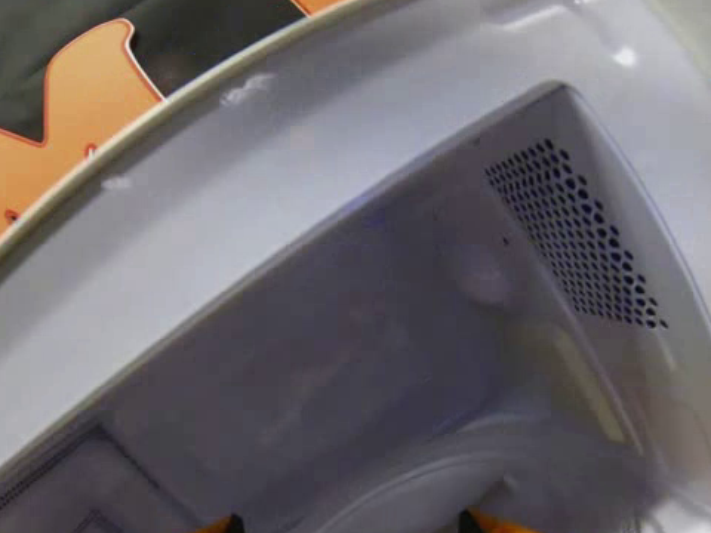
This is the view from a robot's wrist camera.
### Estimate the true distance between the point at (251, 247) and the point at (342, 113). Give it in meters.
The distance of the point at (251, 247) from the point at (342, 113) is about 0.025 m.

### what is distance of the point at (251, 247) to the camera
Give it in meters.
The z-distance from the camera to the point at (251, 247) is 0.063 m.

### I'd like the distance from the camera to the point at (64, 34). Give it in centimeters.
The depth of the point at (64, 34) is 43.3 cm.

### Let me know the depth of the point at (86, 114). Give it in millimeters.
The point at (86, 114) appears at a camera distance of 434 mm.

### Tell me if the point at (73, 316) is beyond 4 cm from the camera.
Yep

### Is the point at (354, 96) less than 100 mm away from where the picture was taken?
Yep

